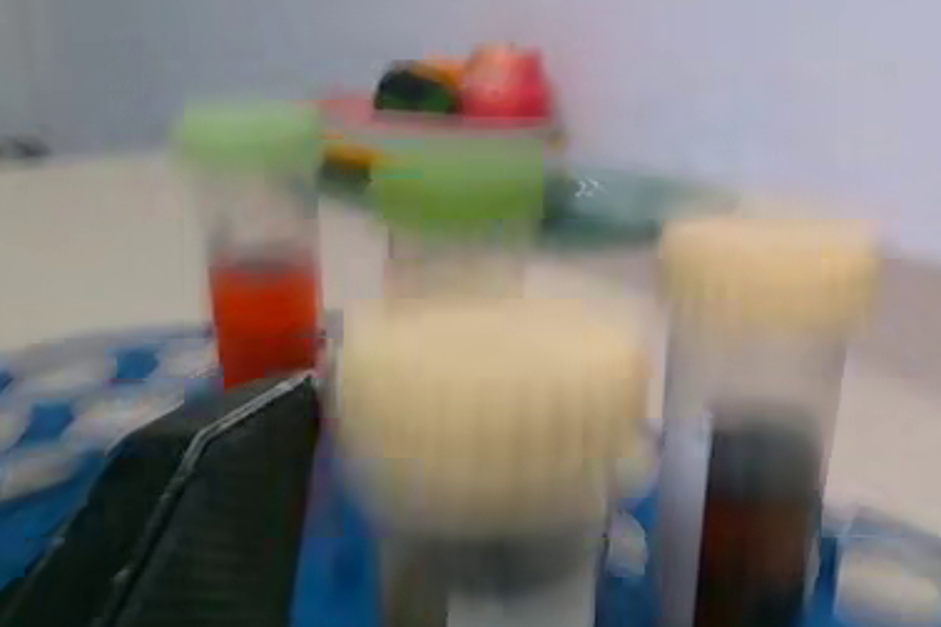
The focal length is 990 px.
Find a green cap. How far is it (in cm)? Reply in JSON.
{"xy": [220, 138], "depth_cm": 23.4}
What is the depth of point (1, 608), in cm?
6.0
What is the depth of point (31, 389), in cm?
26.1
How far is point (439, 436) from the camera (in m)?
0.098
